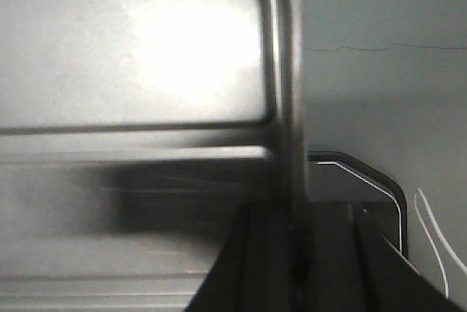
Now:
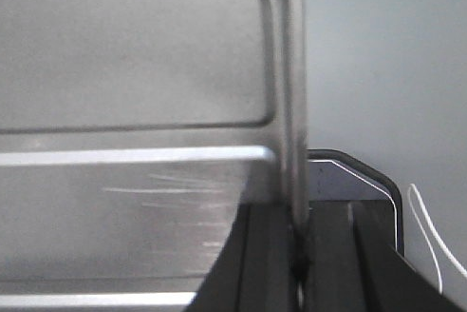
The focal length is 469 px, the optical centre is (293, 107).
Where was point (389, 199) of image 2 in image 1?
[393, 201]
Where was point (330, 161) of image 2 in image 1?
[334, 163]
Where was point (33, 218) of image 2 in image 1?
[37, 220]
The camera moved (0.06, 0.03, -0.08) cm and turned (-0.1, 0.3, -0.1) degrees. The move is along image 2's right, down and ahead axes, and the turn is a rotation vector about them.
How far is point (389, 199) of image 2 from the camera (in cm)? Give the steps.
Same point in image 1: (393, 201)
Lens distortion: small
Without the rotation = (393, 201) rotated by (0.1, -0.3, 0.1) degrees = (390, 200)
Disparity in x = 390 - 389 = 1 px, too small to triangulate
Estimated depth ≈ 79.5 cm
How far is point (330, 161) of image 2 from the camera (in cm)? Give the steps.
Same point in image 1: (334, 163)
Lens distortion: small
Without the rotation = (334, 163) rotated by (0.1, -0.3, 0.1) degrees = (331, 162)
Disparity in x = 331 - 330 = 1 px, too small to triangulate
Estimated depth ≈ 80.3 cm
